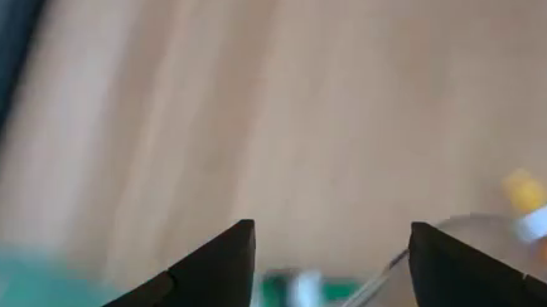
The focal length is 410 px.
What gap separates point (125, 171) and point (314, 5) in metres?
0.206

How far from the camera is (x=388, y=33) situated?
0.997 ft

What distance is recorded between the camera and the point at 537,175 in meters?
0.249

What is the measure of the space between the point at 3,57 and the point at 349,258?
14.76 inches

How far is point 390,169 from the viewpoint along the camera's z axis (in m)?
0.278

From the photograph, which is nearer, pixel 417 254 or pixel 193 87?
pixel 417 254

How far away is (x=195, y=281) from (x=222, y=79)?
0.281 m

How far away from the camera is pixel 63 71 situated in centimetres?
39.3

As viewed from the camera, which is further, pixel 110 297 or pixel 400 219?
pixel 110 297

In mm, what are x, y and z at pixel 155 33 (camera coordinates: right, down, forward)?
(-104, -107, 371)

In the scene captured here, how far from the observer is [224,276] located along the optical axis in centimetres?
7.5

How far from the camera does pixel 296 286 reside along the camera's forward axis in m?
0.250

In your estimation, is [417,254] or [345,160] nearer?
[417,254]

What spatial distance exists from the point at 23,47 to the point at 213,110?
0.701 ft

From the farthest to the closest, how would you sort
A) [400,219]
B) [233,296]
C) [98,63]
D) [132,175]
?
[98,63]
[132,175]
[400,219]
[233,296]

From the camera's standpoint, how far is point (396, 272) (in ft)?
0.854

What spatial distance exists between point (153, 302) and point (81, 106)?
0.355m

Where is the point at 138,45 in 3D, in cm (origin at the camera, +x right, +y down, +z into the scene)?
(-12.1, -9.6, 37.3)

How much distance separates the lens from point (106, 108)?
367 mm

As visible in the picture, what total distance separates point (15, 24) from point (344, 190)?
14.10 inches

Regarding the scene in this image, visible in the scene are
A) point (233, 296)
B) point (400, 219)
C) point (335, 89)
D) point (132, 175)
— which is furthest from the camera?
point (132, 175)

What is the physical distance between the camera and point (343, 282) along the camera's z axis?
25.2 centimetres

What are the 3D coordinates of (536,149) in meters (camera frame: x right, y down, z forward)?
(0.169, -0.003, 0.253)
